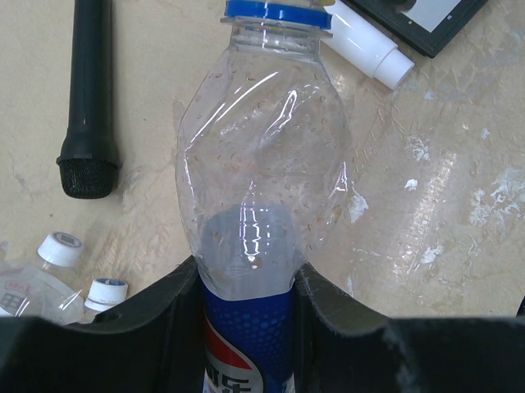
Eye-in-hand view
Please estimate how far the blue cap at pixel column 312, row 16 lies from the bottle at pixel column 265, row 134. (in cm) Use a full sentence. The distance separating the blue cap at pixel column 312, row 16 and the bottle at pixel column 265, row 134 is roughly 3.2 centimeters.
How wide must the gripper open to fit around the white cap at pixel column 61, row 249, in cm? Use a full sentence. The white cap at pixel column 61, row 249 is approximately 2.9 centimeters in width.
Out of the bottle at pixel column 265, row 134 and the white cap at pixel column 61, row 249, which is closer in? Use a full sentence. Looking at the bottle at pixel column 265, row 134 and the white cap at pixel column 61, row 249, what sits nearer the lens is the bottle.
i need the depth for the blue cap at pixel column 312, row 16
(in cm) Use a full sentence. The blue cap at pixel column 312, row 16 appears at a camera distance of 8.0 centimeters.
